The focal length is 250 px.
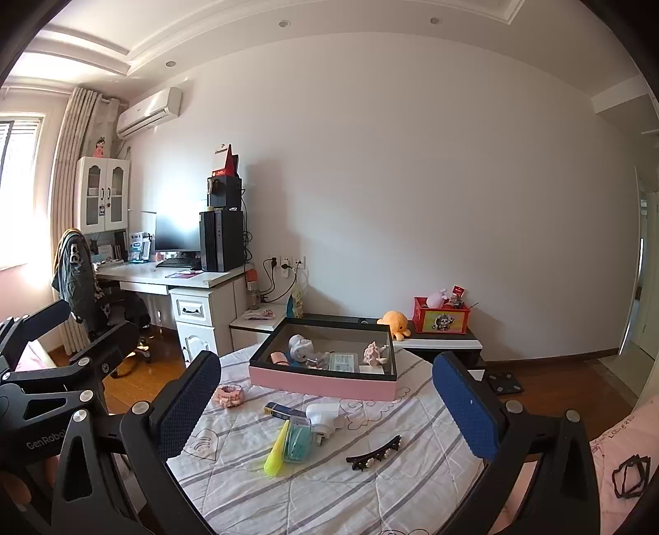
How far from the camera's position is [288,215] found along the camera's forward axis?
1.635 metres

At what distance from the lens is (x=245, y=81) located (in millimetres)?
1477

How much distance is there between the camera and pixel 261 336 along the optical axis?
1400 millimetres

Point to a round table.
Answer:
(330,494)

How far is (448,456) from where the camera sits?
10.80 inches

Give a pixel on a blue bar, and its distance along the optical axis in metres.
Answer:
[284,410], 0.384 metres

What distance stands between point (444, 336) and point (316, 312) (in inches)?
33.86

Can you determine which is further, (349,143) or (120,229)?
(120,229)

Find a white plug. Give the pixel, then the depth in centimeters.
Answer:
(325, 415), 34.3 centimeters

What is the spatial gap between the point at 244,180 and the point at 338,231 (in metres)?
0.766

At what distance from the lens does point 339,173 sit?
1533 millimetres

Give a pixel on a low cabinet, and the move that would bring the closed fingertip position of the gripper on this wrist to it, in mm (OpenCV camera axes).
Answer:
(437,342), offset (629, 301, 1169)

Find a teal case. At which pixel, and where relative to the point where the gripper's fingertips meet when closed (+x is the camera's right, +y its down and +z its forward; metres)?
(297, 438), offset (-0.037, 0.176, 0.167)

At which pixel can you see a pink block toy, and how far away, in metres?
(231, 395), 0.395 metres

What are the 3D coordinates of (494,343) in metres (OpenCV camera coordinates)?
(1.277, 0.462, 1.561)

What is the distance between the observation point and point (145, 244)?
73.39 inches

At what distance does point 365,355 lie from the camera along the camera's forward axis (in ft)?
1.803

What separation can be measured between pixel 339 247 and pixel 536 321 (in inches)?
65.79

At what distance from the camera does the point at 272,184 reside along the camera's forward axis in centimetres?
161.2

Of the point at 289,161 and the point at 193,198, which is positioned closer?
the point at 289,161

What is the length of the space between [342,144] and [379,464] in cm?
167.3

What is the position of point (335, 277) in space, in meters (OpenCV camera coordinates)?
(0.070, -0.029, 1.665)
